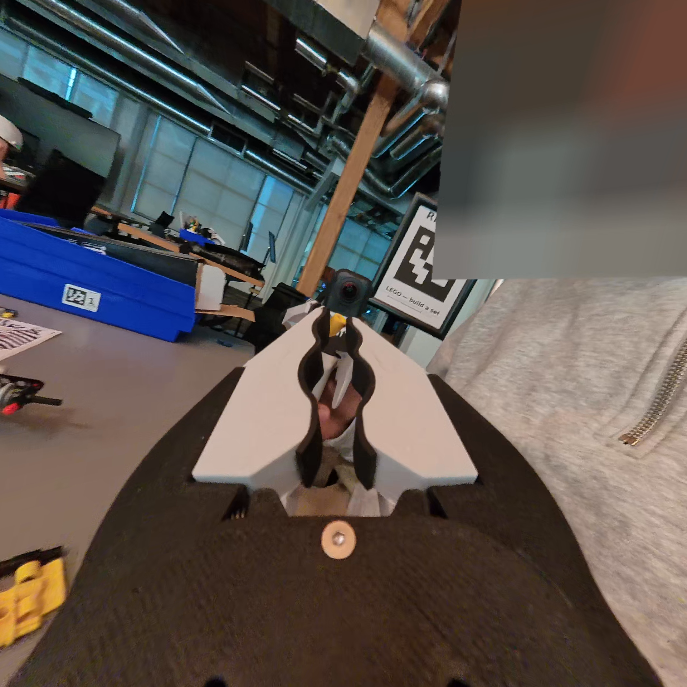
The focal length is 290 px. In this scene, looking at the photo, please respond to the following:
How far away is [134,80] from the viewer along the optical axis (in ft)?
15.810

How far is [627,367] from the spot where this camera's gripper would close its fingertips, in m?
0.193

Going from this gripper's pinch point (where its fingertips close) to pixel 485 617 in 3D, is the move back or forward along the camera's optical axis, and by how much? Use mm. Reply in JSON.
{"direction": "back", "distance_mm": 111}

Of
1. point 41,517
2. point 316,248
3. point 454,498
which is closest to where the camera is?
point 454,498

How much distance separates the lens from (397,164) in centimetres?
356.7

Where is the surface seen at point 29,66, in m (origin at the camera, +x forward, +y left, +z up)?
(4.679, 5.097, 4.493)

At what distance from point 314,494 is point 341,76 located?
3284mm

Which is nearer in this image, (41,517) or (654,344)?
(41,517)

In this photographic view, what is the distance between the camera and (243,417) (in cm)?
7.8

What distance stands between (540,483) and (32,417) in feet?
1.087

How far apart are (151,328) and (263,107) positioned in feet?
15.910

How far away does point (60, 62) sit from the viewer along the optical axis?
481.3 cm

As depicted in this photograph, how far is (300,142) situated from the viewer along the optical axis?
4766 mm

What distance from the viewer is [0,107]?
13.790 feet

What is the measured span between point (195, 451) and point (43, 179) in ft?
8.509

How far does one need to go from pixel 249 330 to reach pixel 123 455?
2.426 metres

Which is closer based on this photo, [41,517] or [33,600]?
[33,600]

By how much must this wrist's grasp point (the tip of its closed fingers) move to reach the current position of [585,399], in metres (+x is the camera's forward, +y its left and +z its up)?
(0.046, -0.167, -0.053)

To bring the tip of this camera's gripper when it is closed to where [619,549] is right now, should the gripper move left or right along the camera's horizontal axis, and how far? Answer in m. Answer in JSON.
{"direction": "right", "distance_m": 0.140}

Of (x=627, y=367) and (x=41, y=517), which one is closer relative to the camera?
(x=41, y=517)

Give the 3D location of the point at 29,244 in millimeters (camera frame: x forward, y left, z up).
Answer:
(385, 419, 132)

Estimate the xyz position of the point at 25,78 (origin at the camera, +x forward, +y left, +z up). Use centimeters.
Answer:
(463.3, 511.0, 425.3)

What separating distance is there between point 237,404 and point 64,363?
0.353m

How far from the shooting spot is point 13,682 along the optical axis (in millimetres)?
39

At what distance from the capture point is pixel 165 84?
14.071 feet

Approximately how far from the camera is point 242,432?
7.4 cm

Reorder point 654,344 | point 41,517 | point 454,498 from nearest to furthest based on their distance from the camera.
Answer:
point 454,498, point 41,517, point 654,344
